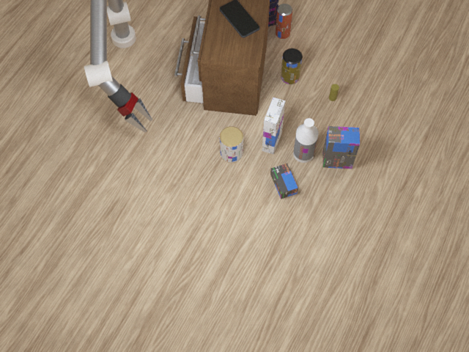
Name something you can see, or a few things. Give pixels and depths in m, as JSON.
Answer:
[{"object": "can", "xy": [283, 20], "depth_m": 2.353}, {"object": "box", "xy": [283, 181], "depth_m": 2.137}]

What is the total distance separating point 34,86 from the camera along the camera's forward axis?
7.721ft

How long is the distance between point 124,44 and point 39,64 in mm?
303

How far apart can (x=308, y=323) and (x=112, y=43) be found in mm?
1200

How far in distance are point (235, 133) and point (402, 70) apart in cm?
67.3

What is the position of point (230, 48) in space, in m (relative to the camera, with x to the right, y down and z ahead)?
(-0.012, -0.390, 2.097)

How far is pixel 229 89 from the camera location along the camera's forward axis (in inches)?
85.92

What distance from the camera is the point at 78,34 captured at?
245.8 cm

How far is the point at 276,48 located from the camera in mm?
2427

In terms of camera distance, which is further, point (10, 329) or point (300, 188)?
point (300, 188)

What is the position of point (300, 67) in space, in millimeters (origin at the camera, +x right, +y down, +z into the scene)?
(222, -365, 2295)

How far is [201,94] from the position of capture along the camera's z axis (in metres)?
2.261

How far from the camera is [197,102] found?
90.83 inches

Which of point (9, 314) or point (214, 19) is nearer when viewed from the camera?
point (9, 314)

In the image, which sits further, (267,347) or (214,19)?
(214,19)

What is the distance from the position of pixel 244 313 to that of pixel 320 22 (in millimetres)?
1112

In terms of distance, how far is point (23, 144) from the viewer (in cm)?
224.9

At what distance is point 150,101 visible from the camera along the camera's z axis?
7.626 feet
